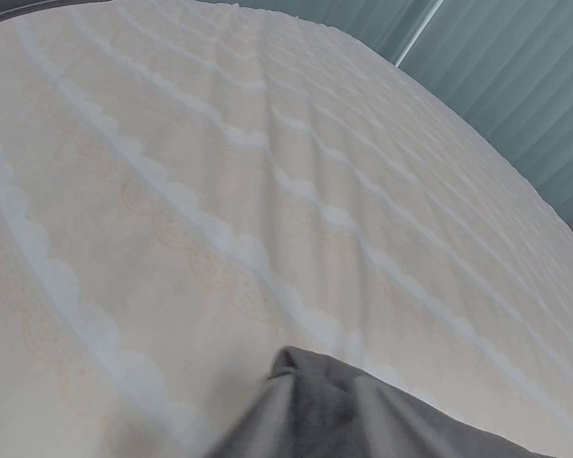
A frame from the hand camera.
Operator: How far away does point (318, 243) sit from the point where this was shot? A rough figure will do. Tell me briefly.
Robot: Depth: 16 cm.
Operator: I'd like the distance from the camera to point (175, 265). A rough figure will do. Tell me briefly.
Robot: Maybe 12 cm.
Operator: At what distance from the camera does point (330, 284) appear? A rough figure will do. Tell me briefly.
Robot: I'd estimate 15 cm.
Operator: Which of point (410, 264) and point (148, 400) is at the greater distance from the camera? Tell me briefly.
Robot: Point (410, 264) is farther.
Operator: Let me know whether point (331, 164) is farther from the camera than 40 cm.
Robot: no
